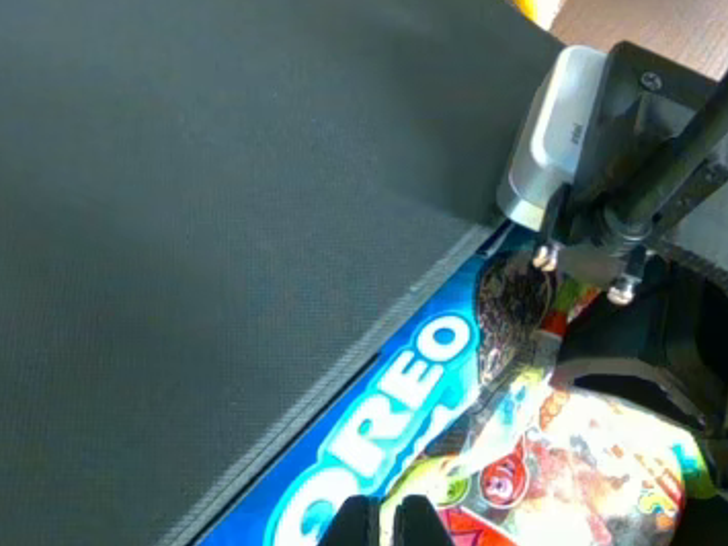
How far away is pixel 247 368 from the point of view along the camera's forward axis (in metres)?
0.135

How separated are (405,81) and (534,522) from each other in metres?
0.146

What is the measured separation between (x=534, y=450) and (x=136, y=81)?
0.165m

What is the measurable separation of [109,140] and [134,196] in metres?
0.016

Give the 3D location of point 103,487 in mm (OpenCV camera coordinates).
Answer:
(-46, 38, 118)

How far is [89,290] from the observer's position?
135 mm

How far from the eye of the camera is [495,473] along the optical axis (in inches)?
8.41

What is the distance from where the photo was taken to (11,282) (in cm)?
13.2

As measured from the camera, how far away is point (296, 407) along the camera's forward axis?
0.133 m

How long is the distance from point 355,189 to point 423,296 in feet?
0.102

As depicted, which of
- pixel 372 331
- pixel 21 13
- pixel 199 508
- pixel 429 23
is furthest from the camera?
pixel 429 23

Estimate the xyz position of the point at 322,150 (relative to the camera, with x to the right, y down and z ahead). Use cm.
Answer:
(-1.0, -3.0, 16.4)

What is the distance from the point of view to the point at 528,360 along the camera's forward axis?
0.707 feet

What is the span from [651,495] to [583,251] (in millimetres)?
139

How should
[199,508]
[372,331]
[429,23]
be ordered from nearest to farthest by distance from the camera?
1. [199,508]
2. [372,331]
3. [429,23]

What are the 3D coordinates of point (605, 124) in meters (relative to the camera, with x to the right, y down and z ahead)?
(0.050, -0.031, 0.136)

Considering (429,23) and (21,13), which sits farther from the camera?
(429,23)

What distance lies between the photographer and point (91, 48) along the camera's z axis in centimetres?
16.4

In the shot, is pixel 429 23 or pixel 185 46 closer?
pixel 185 46

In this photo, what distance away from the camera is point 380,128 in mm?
171

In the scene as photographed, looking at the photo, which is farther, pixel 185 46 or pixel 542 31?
pixel 542 31

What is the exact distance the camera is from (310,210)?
0.508ft
